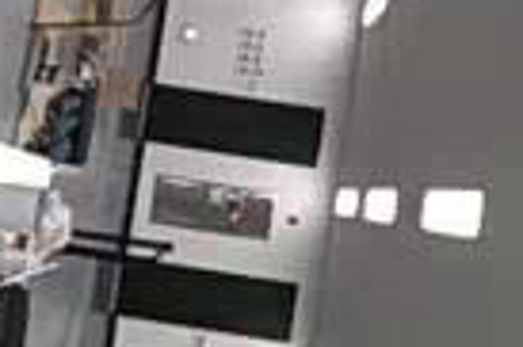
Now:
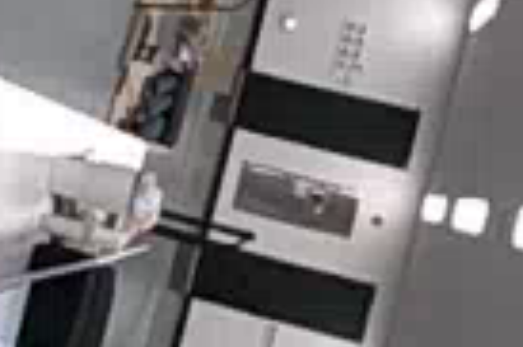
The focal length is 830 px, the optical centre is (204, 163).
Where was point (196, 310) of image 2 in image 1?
[122, 328]
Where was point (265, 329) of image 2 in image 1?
[193, 340]
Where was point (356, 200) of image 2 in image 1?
[271, 202]
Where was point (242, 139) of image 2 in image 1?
[153, 152]
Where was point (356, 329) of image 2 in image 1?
[283, 330]
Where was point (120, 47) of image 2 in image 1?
[19, 70]
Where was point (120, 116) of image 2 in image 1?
[26, 139]
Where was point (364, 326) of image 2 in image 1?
[290, 325]
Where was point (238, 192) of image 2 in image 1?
[154, 206]
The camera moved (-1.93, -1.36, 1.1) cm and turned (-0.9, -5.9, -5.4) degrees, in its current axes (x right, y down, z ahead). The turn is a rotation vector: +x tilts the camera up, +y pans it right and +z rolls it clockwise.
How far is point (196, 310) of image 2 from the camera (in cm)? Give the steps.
In image 1: (122, 328)
Lens distortion: small
Without the rotation = (122, 328) rotated by (0.9, 5.9, 5.4) degrees = (193, 309)
Parallax in x = 193 - 196 = -3 px, too small to triangulate
Depth: about 852.0 cm
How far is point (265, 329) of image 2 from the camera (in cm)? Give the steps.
In image 1: (193, 340)
Lens distortion: small
Without the rotation = (193, 340) rotated by (0.9, 5.9, 5.4) degrees = (262, 329)
Parallax in x = 262 - 265 = -3 px, too small to triangulate
Depth: about 851.5 cm
